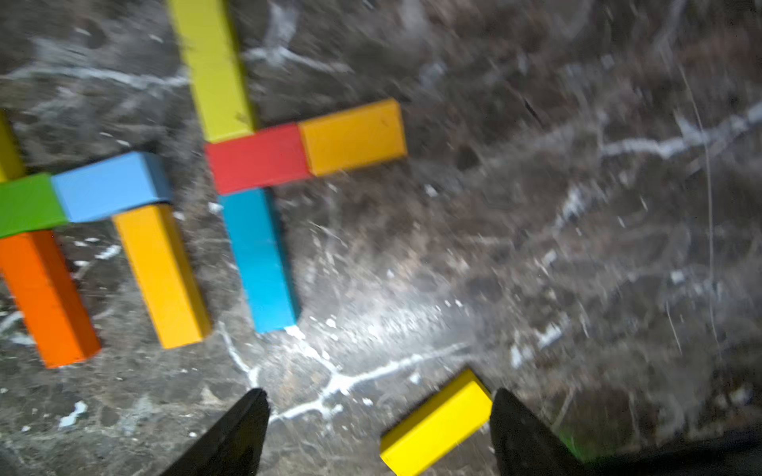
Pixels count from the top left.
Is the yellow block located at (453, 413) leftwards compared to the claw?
nope
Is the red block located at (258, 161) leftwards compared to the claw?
yep
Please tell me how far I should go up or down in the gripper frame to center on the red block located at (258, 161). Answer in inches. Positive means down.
-2.2
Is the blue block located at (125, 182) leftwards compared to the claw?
yep
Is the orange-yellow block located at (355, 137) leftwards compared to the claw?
yep
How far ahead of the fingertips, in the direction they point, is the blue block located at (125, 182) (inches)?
4.1
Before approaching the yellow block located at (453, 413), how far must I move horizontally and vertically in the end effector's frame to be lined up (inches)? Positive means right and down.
(2.1, 4.0)
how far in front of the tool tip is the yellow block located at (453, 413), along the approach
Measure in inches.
2.3
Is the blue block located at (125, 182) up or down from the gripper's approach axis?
up
